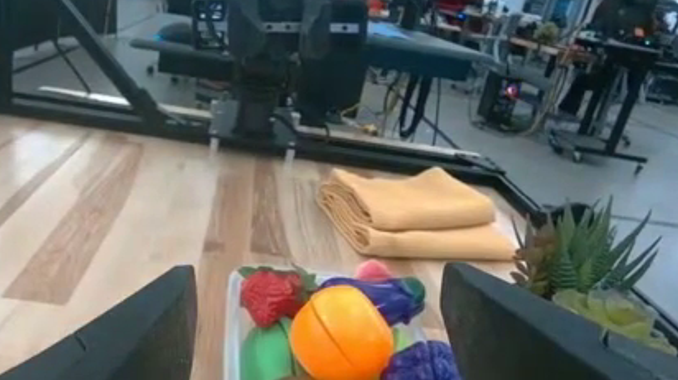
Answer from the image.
> Determine if the end effector, advanced 300 millimetres along its pointing direction, would still be short of the red strawberry seen at 273,293. True or false?
False.
> What's the left-right separation from the fingertips to the red strawberry seen at 273,293?
Left 9 millimetres.
